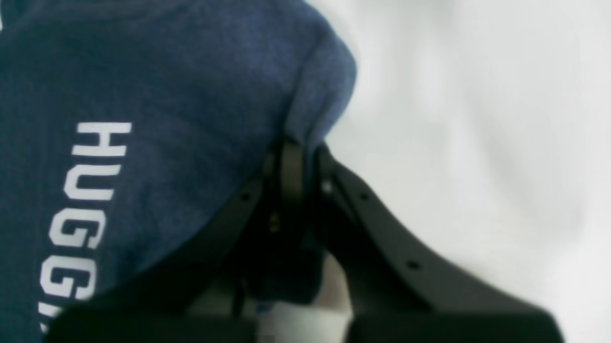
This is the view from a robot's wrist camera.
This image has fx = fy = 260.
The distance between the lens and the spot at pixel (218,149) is 12.8 centimetres.
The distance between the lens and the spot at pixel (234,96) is 12.9 centimetres.
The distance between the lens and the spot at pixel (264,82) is 12.9 centimetres.
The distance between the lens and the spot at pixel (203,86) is 12.9 centimetres.
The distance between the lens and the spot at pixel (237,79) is 12.9 centimetres.
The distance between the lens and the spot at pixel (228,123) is 12.9 centimetres.
